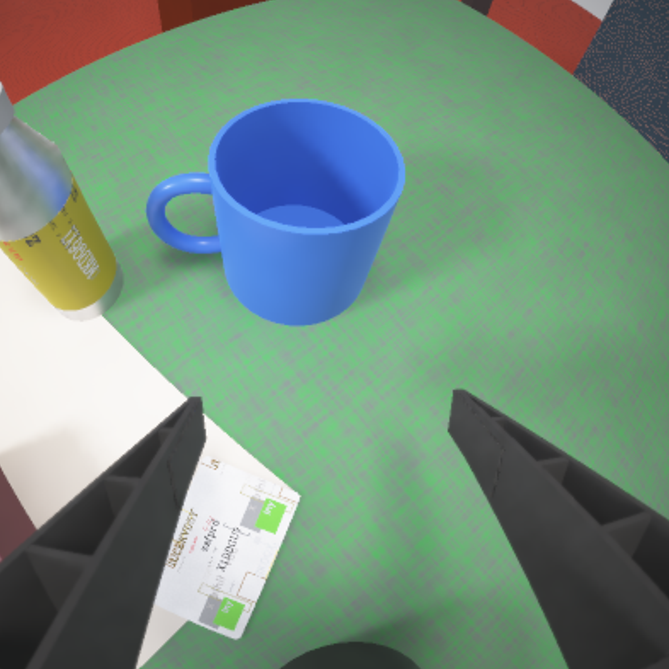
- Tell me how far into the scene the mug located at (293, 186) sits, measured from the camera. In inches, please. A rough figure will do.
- 10 inches.
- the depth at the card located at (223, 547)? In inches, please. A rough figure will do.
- 7 inches.
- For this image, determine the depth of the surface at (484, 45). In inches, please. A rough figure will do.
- 17 inches.
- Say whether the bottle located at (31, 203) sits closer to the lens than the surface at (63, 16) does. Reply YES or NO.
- YES.
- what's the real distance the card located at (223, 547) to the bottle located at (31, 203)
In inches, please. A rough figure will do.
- 7 inches.
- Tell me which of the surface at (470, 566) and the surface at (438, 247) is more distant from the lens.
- The surface at (438, 247).
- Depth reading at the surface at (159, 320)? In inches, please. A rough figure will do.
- 9 inches.
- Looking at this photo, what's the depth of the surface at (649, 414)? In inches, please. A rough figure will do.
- 10 inches.
